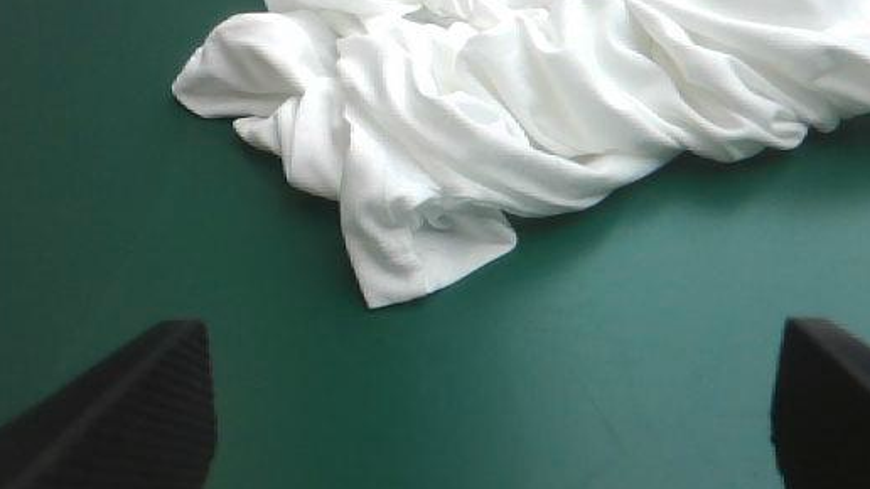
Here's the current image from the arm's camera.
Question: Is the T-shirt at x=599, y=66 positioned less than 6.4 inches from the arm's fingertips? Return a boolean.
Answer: false

